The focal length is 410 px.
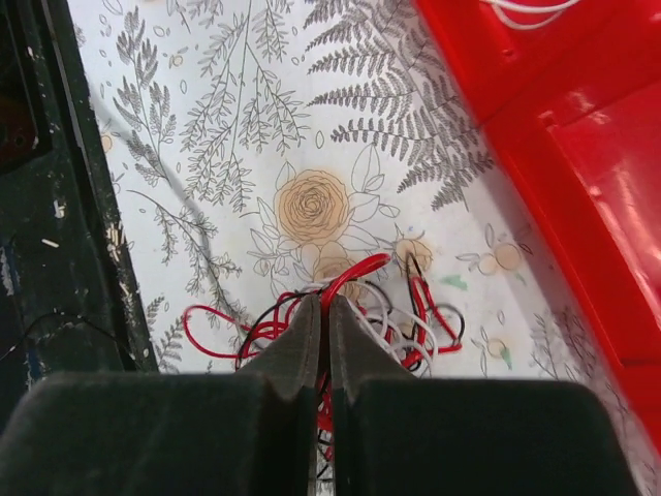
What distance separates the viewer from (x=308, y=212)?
213 mm

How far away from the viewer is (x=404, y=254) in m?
0.200

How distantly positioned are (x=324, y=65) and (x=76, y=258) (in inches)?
7.49

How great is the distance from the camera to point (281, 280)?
215 mm

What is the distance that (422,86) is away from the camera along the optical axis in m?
0.201

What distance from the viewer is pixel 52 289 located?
0.830ft

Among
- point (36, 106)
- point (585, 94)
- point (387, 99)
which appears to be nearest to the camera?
point (585, 94)

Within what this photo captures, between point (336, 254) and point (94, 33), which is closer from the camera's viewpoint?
point (336, 254)

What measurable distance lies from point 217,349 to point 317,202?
9.7cm

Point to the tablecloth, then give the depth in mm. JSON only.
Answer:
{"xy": [258, 125], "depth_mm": 221}

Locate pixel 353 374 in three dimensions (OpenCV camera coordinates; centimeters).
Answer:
(0.4, 2.3, 7.7)

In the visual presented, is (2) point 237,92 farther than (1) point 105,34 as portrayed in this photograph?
No

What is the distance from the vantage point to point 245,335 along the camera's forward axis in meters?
0.218

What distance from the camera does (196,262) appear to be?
0.744 feet

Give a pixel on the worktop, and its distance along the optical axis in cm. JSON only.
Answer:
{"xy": [206, 92], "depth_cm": 23.0}

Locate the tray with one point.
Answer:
(578, 155)

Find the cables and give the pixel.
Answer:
[418, 312]

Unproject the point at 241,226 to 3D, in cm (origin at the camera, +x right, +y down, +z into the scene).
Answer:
(-4.9, -1.4, 22.1)

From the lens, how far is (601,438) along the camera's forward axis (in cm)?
3.1

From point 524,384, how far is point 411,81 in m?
0.197

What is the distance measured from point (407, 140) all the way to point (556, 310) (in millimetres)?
106
